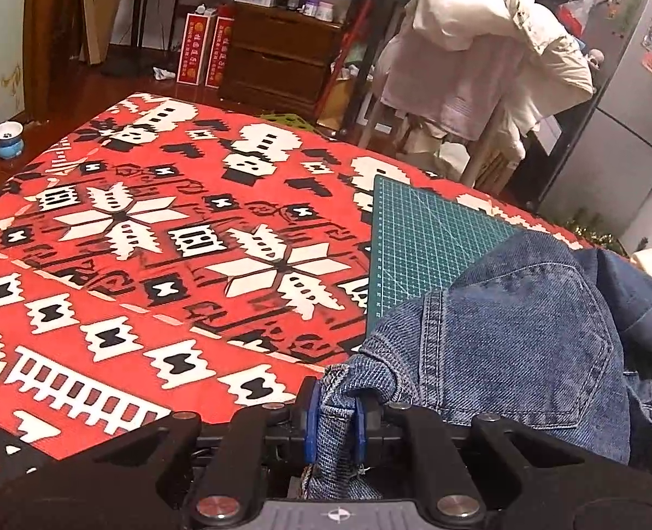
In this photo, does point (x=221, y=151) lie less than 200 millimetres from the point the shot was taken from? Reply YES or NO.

NO.

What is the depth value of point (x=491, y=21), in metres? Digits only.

0.743

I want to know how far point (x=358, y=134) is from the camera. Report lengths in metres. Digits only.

1.717

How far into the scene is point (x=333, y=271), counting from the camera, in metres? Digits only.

0.292

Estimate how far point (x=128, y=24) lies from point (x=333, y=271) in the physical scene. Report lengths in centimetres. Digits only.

244.1

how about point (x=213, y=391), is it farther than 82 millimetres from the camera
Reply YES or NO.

YES.

